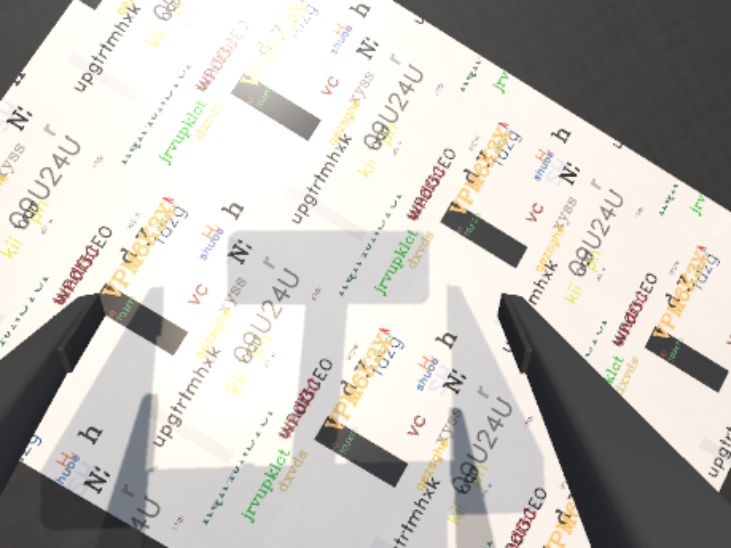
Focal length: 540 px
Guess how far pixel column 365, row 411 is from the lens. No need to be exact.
~0.19m.
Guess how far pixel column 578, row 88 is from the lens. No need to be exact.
~0.21m.
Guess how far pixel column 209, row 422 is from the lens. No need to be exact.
~0.19m.
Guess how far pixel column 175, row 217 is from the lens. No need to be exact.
~0.19m.
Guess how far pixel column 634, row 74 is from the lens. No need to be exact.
~0.22m.
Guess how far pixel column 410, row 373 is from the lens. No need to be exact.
~0.20m.
